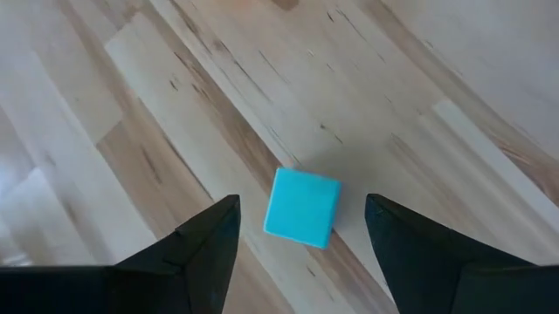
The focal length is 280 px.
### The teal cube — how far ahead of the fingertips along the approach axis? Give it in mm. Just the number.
15

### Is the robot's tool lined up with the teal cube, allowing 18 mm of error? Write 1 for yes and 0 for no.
1

